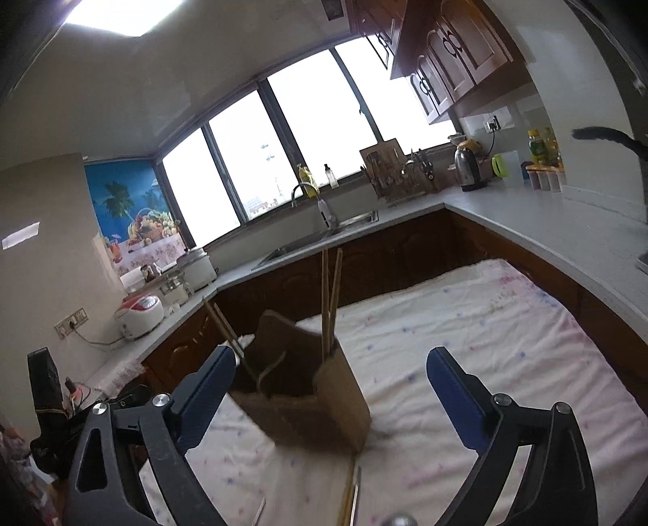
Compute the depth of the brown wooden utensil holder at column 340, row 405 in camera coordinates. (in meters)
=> 0.233 meters
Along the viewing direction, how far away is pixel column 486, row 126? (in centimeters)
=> 113.2 centimeters
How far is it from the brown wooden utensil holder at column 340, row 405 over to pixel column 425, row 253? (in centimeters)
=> 112.7 centimeters
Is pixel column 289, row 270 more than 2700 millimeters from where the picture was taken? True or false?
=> false
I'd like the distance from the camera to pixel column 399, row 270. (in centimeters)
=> 127.0 centimeters
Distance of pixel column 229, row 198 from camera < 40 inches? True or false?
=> false
